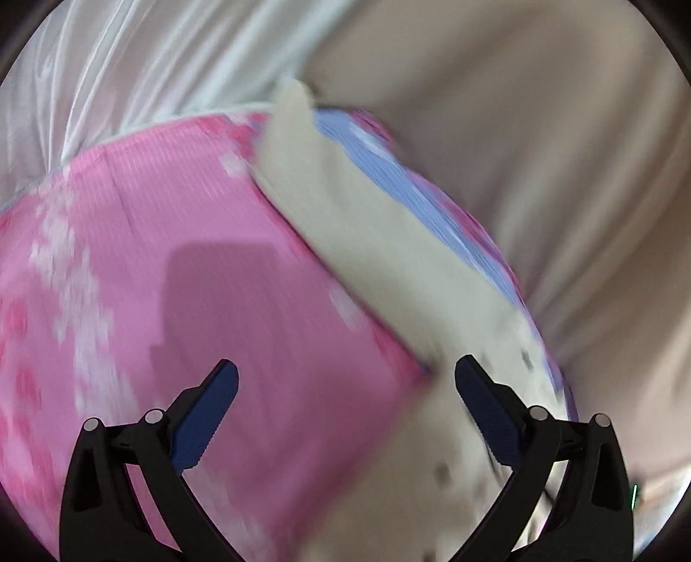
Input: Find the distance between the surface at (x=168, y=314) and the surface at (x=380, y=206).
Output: Around 23.6 cm
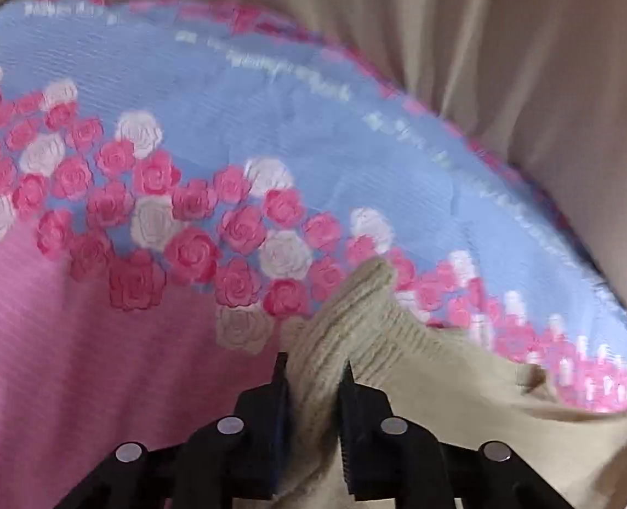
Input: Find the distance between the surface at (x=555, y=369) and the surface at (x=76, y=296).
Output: Around 45.8 cm
